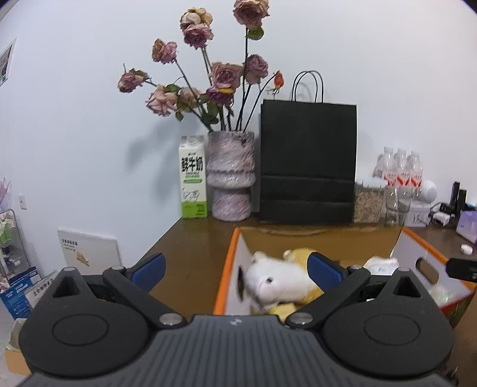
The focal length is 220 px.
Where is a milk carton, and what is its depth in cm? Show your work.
Position in the image: (191, 148)
Edges: (191, 135), (194, 217)
Span in the image = sqrt((194 - 191)**2 + (217 - 135)**2) = 82 px
Physical span ~ 23.4 cm
Distance = focal length * physical span / span in the image = 220 * 23.4 / 82 = 62.8 cm
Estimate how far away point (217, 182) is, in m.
0.58
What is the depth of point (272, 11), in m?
0.53
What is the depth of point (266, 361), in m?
0.04
